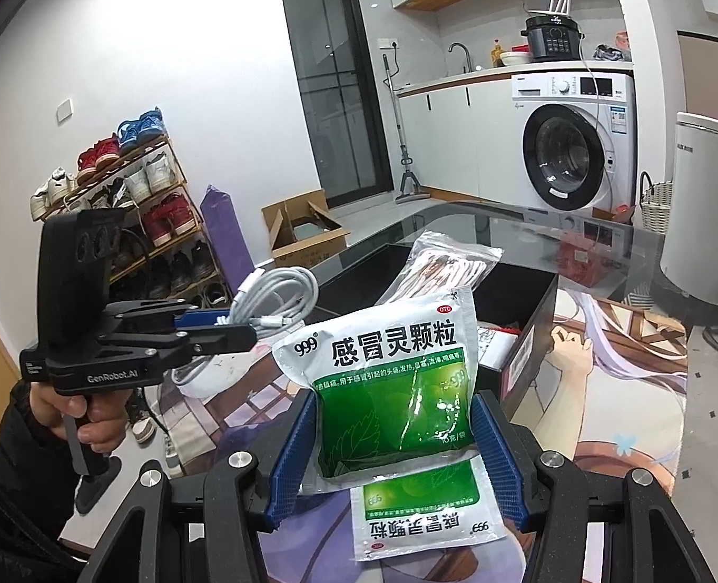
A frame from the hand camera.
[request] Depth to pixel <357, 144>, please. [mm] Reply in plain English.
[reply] Roughly 2296 mm from the viewpoint.
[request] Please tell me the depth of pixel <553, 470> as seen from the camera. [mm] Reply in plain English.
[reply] I'd say 62 mm.
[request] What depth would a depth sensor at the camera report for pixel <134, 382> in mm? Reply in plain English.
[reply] 140 mm from the camera.
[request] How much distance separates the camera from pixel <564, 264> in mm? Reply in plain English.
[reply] That's 369 mm.
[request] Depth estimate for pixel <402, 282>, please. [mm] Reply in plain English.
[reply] The camera is 260 mm from pixel <402, 282>.
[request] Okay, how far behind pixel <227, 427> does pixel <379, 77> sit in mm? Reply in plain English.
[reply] 1825 mm, approximately.
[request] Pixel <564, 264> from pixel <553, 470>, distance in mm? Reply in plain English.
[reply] Straight line: 390 mm.
